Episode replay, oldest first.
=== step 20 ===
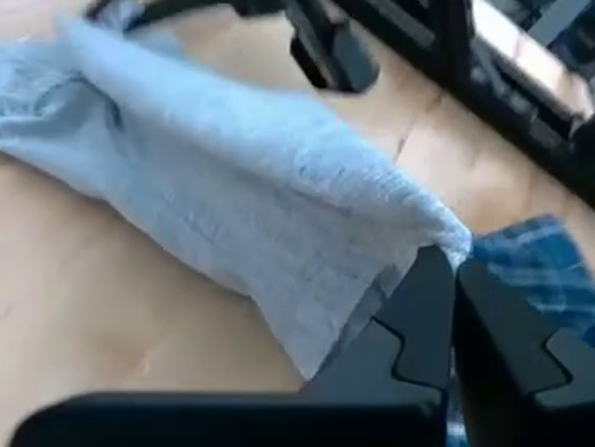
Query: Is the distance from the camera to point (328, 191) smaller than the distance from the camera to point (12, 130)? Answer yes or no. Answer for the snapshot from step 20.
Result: yes
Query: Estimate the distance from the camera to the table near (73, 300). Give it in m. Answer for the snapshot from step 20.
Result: 0.212 m
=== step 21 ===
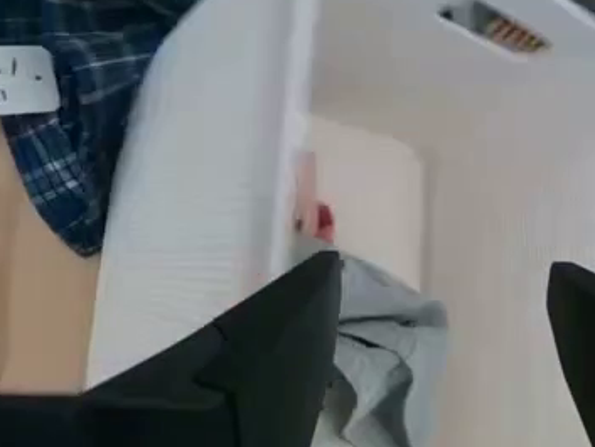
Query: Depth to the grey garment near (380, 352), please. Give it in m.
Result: 0.377 m
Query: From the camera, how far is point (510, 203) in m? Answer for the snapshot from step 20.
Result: 0.350 m
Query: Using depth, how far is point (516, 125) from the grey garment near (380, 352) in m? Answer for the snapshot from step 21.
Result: 0.190 m
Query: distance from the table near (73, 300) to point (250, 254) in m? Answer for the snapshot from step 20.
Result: 0.064 m
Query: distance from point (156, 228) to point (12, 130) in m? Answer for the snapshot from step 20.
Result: 0.067 m
